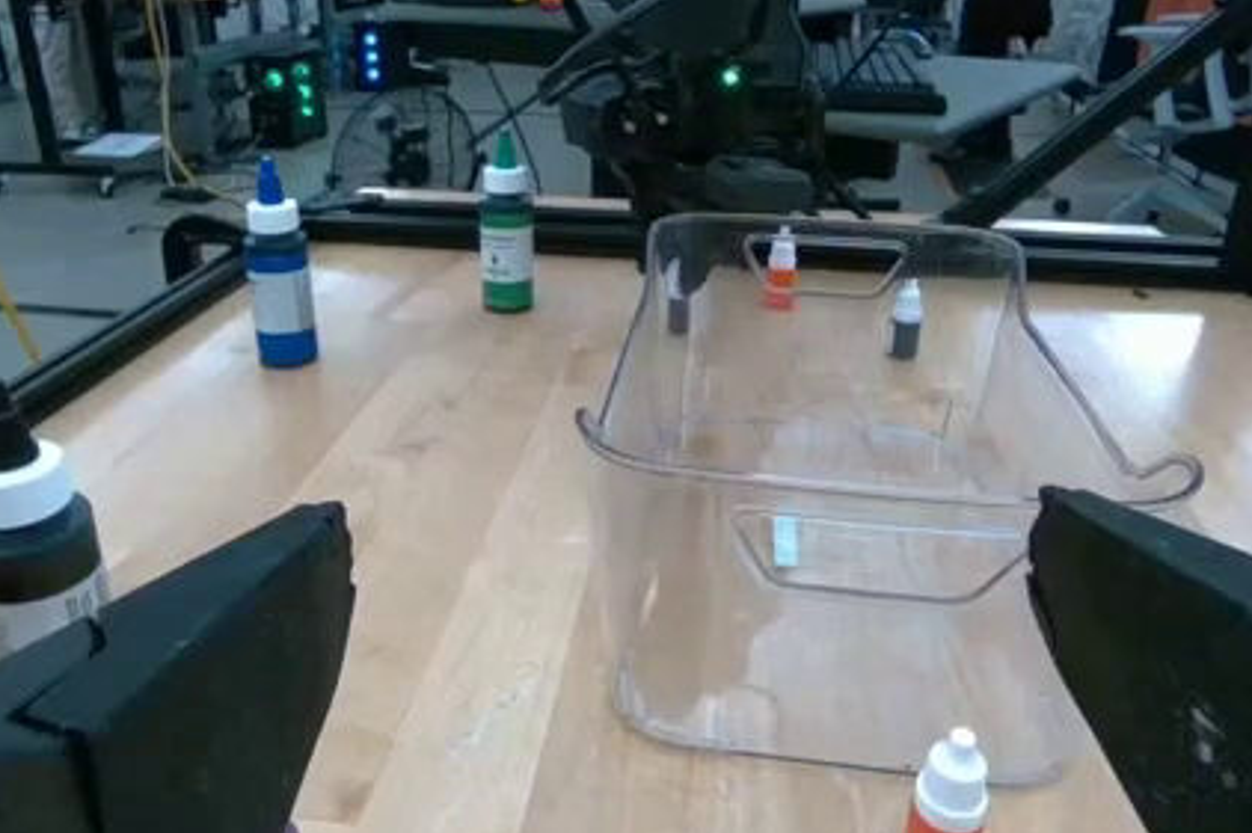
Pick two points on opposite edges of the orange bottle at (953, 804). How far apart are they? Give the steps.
Physical span ≈ 1.7 cm
Edge pixels: (914, 797), (987, 810)
Span in the image = √((987 - 914)² + (810 - 797)²) = 74 px
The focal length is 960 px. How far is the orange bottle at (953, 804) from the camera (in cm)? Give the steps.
Depth = focal length × physical span / span in the image = 960 × 1.7 / 74 = 22.1 cm
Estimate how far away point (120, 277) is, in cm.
294.0
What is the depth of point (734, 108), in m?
0.502
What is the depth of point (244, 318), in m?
0.615
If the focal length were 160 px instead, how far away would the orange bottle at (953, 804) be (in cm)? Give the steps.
Depth = focal length × physical span / span in the image = 160 × 1.7 / 74 = 3.7 cm
